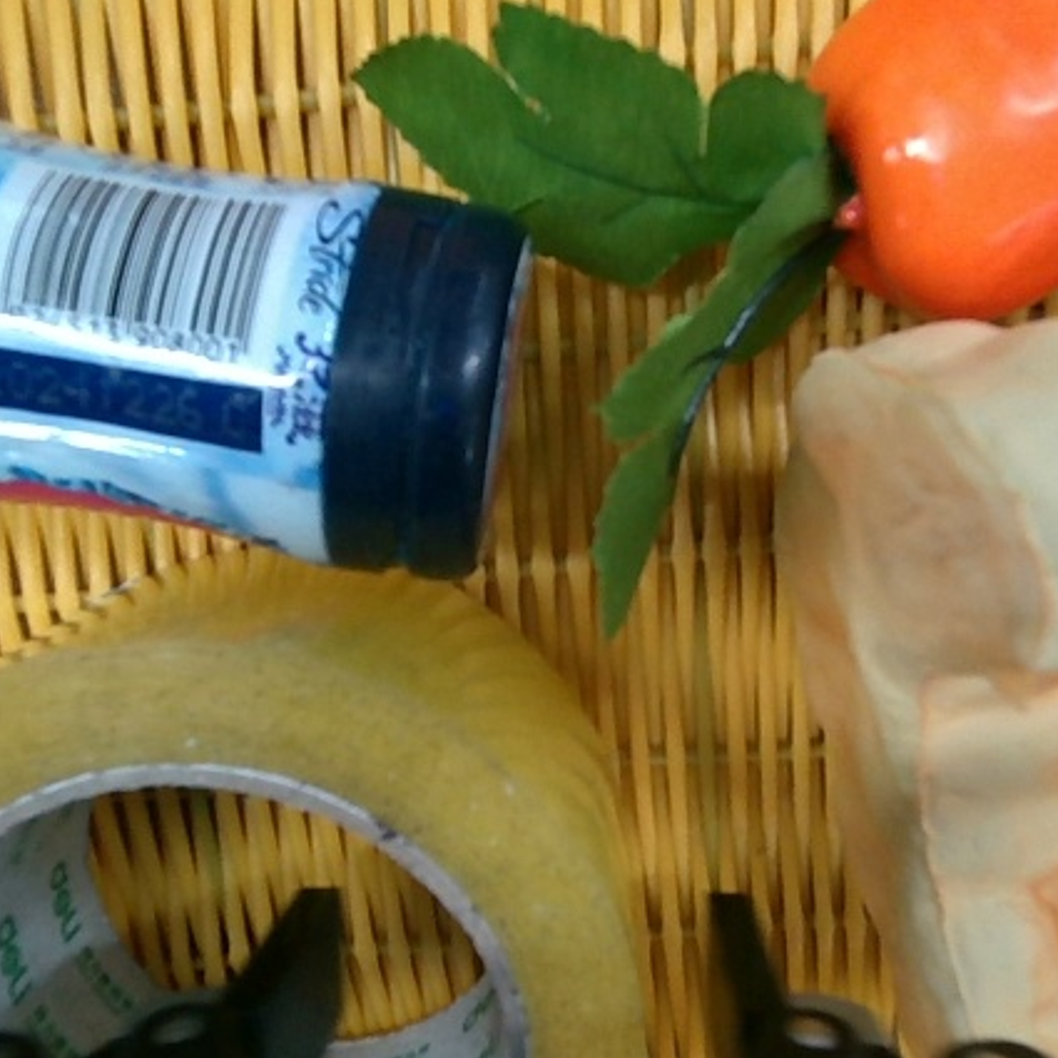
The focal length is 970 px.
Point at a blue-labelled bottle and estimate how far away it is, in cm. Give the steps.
Position in the image: (118, 337)
Edges: (112, 507), (167, 170)
Size in pixels = sqrt((167 - 112)**2 + (507 - 170)**2) = 341 px
Real size ~ 3.9 cm
Depth = focal length * real size / size in pixels = 970 * 3.9 / 341 = 11.1 cm
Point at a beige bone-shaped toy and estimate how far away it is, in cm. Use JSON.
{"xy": [987, 636], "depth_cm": 8.3}
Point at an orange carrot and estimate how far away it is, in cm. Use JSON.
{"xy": [1034, 138], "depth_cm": 10.9}
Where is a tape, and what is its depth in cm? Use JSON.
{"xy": [290, 710], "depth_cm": 11.0}
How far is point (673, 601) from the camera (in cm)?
15.9
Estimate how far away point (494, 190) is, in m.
0.127
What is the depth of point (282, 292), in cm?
10.2
